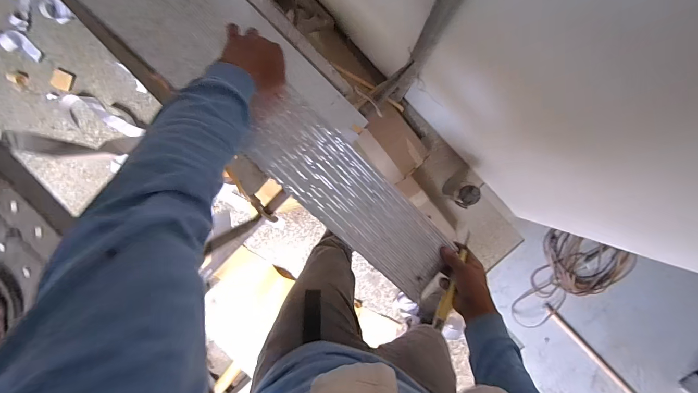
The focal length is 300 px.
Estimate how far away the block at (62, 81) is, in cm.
132.0
